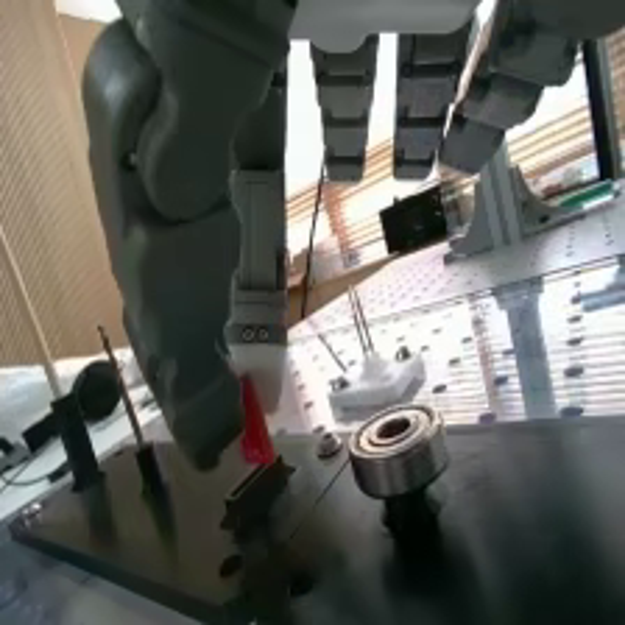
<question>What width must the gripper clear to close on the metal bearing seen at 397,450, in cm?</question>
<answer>About 2.2 cm.</answer>
